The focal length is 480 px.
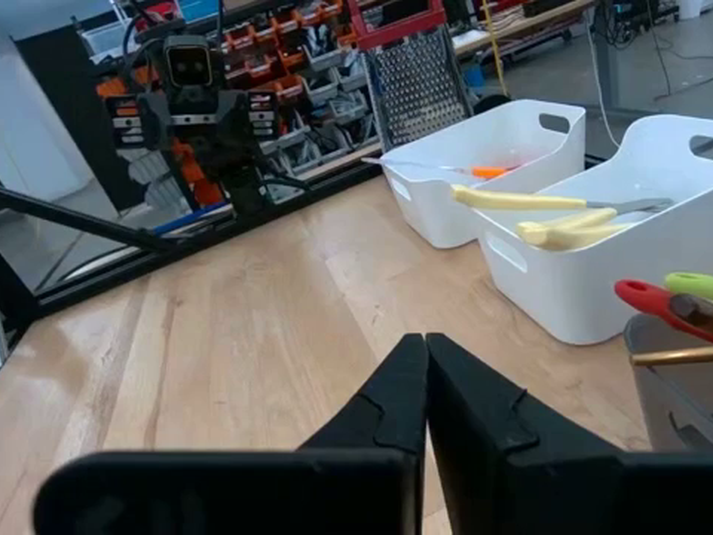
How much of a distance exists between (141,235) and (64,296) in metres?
0.146

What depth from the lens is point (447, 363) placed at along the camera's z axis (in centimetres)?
8.6

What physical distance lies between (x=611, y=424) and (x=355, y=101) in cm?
231.0

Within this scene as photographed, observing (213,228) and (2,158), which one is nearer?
(213,228)

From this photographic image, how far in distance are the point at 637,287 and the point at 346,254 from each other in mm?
367

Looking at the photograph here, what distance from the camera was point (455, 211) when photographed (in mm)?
467

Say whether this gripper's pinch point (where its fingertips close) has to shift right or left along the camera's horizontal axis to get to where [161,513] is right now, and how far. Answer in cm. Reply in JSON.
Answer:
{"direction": "left", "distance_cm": 2.9}

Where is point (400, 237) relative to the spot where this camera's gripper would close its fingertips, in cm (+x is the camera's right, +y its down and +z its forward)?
(3.7, -5.5, 45.5)

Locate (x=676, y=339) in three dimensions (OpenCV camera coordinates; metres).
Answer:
(0.143, 0.032, 0.208)

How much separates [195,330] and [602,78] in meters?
3.241

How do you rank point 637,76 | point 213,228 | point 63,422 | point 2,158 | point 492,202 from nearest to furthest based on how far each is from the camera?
1. point 492,202
2. point 63,422
3. point 213,228
4. point 637,76
5. point 2,158

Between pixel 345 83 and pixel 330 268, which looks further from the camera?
pixel 345 83

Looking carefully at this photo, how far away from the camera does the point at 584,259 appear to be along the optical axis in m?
0.276

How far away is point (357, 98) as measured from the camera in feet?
7.797

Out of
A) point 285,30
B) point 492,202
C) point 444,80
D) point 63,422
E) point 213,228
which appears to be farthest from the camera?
point 285,30

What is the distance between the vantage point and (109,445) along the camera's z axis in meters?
0.414

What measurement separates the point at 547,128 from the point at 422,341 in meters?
0.524

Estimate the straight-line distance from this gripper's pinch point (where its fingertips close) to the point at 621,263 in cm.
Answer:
22.9

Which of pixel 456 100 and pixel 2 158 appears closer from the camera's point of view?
pixel 456 100

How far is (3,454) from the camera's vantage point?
1.491 feet

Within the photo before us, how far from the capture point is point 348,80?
2.327 meters

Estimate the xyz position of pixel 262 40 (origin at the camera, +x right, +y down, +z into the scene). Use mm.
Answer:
(-436, -1053, 2258)

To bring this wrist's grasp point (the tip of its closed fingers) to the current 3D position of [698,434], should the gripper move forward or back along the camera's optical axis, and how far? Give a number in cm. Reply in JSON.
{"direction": "forward", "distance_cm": 6.8}

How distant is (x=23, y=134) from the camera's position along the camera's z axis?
14.514ft

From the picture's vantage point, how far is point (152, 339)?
21.72 inches

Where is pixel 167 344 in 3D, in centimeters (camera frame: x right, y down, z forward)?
(-20.5, 8.3, 52.9)

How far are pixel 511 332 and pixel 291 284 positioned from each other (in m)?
0.272
